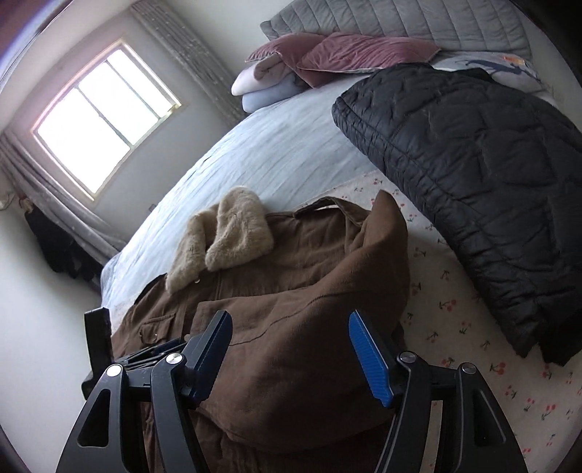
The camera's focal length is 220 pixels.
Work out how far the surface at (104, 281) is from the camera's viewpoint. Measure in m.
0.966
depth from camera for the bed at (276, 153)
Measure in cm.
61.5
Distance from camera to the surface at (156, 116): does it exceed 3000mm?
No.
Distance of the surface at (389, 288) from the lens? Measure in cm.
16.6
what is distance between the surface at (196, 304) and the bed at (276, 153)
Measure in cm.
48.0
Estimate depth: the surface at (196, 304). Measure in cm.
35.4
